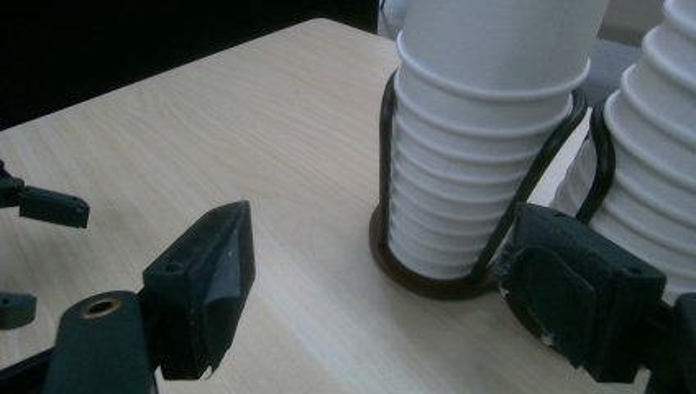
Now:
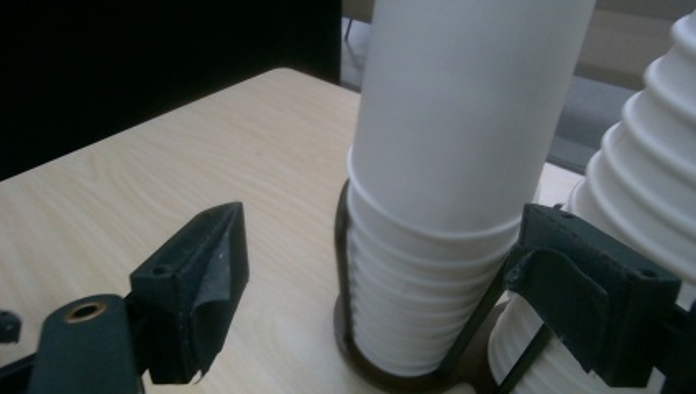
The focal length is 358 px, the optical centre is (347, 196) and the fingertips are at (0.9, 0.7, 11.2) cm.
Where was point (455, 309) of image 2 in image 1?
[495, 193]
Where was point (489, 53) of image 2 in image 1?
out of view
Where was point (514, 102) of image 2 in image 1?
out of view
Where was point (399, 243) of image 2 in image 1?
[445, 114]
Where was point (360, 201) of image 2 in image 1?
[408, 76]
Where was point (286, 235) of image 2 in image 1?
[324, 162]
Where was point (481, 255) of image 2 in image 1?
[527, 123]
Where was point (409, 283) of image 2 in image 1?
[452, 159]
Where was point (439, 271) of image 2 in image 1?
[483, 141]
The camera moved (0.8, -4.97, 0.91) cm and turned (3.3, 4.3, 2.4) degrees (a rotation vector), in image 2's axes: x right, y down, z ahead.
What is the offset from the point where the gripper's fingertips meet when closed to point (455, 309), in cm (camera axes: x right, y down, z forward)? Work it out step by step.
Match in image 1: (495, 193)
Lens distortion: small
With the camera's turn undone = (495, 193) rotated by (-3.3, -4.3, -2.4) degrees = (465, 208)
Parallax in y = 208 − 309 = -101 px
Pixels from centre = 208 − 196 = 12 px
Depth = (focal length × move down − pixels from centre × move ahead) / parallax = (358 × (-4.97) − 12 × 0.91) / (-101) = (-1779.26 − 10.92) / (-101) = -1790.18 / (-101) = 17.7 cm
Right of the camera = (x − centre x) × depth / focal length = (455 − 347) × 17.7 / 358 = 5.3 cm
Down from the camera = (y − centre y) × depth / focal length = (309 − 196) × 17.7 / 358 = 5.6 cm
From the fingertips = (right, down, depth) − fingertips = (5.3, 5.6, 17.7) − (0.9, 0.7, 11.2) = (4.4, 4.9, 6.5) cm
Between the fingers? no
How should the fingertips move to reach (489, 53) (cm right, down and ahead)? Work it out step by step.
Match in image 1: out of view, so can't triangulate
Depth ≈ 10.7 cm
Right of the camera = (x − centre x) × depth / focal length = (489 − 347) × 10.7 / 358 = 4.2 cm
Down from the camera = (y − centre y) × depth / focal length = (53 − 196) × 10.7 / 358 = -4.3 cm
From the fingertips = (right, down, depth) − fingertips = (4.2, -4.3, 10.7) − (0.9, 0.7, 11.2) = (3.3, -5.0, -0.5) cm
Between the fingers? no
